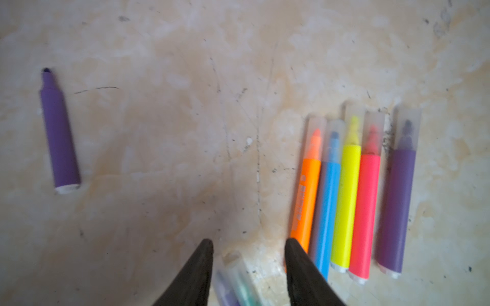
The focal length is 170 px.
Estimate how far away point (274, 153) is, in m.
0.162
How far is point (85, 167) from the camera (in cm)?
16.9
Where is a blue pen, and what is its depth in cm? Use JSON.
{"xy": [325, 207], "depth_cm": 14.7}
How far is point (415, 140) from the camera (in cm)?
14.8
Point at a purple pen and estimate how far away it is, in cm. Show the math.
Location: (63, 165)
Edges: (49, 69), (69, 192)
Span in the image = sqrt((69 - 49)^2 + (192 - 69)^2) = 125 px
Real span ≈ 12.2 cm
Depth = focal length * real span / span in the image = 170 * 12.2 / 125 = 16.6 cm
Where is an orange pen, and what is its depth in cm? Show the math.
Location: (317, 122)
Edges: (299, 182), (317, 185)
Span in the image = sqrt((317 - 299)^2 + (185 - 182)^2) = 18 px
Real span ≈ 1.6 cm
Depth = focal length * real span / span in the image = 170 * 1.6 / 18 = 15.1 cm
